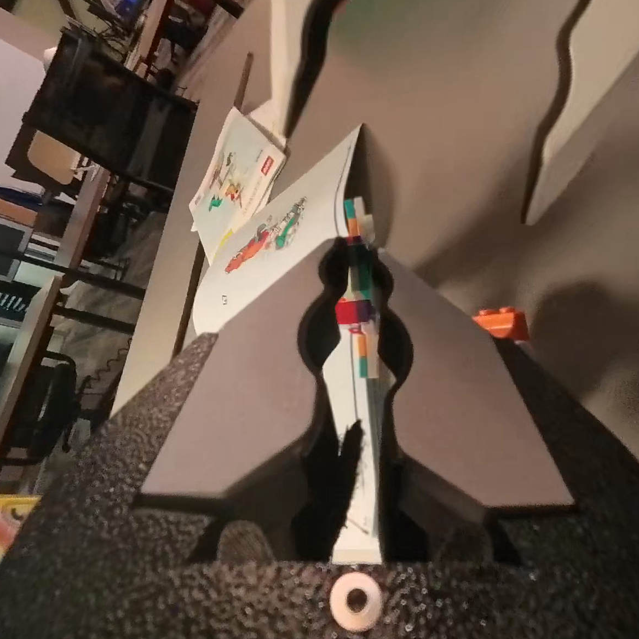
From where the picture was taken, the point at (525,244) is about 16.5cm away.
The camera is separated from the small multicoloured lego model located at (358,324) by 14.4cm.
From the viewpoint of this photo, the open instruction booklet located at (276,253) is 28.1cm away.
The distance between the lens and the point at (319,230) is 25.2cm.
Of the point at (459,200) and the point at (347,143), the one nearer the lens is the point at (459,200).
